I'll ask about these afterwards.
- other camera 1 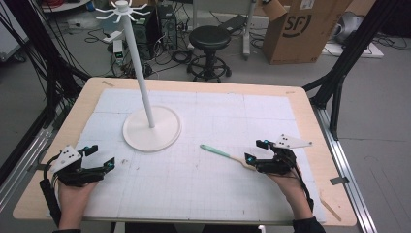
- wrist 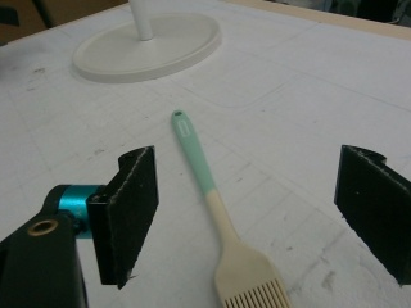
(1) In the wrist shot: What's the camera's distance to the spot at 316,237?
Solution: 6.2 in
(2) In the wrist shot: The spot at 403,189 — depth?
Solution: 2.7 in
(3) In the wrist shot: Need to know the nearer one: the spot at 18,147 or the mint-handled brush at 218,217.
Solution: the mint-handled brush at 218,217
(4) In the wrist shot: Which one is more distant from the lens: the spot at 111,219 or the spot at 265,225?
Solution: the spot at 265,225
